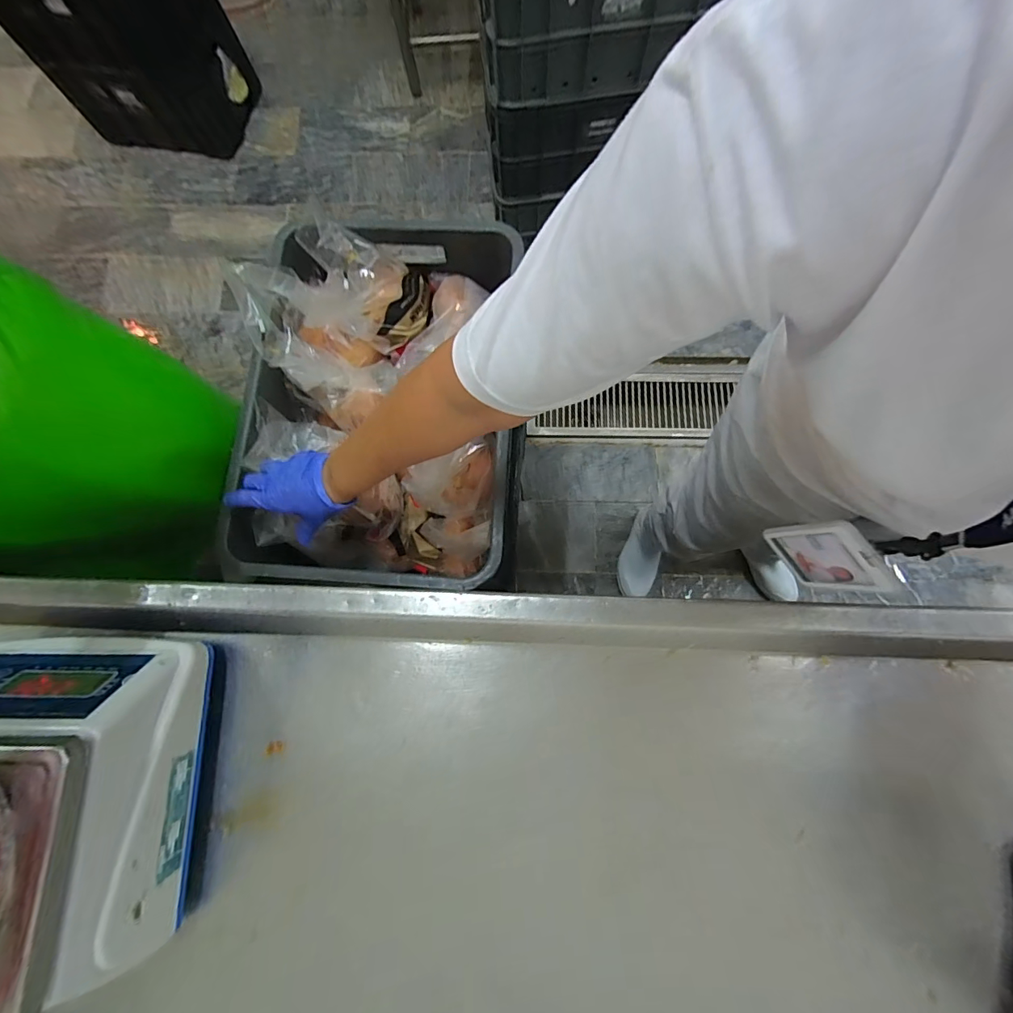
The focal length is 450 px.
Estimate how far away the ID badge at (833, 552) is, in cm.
38.0
